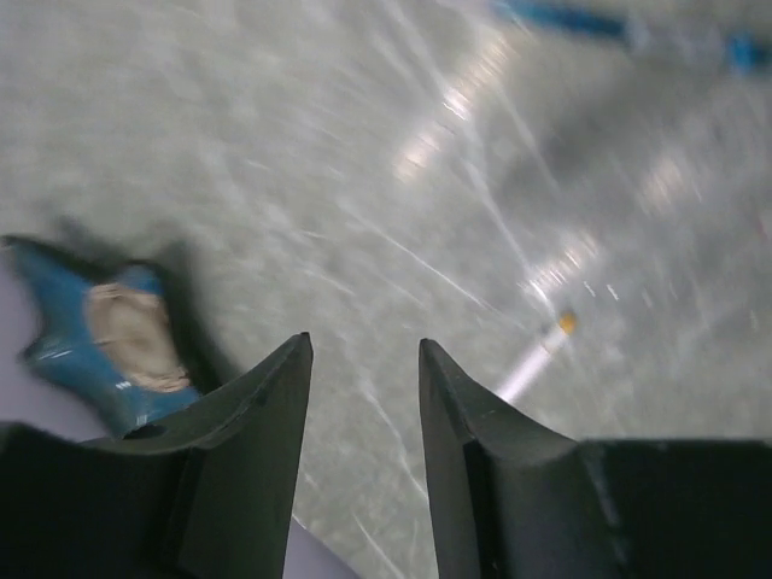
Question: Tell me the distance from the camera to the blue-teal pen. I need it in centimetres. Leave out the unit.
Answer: 17.5

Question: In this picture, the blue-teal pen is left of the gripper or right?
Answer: right

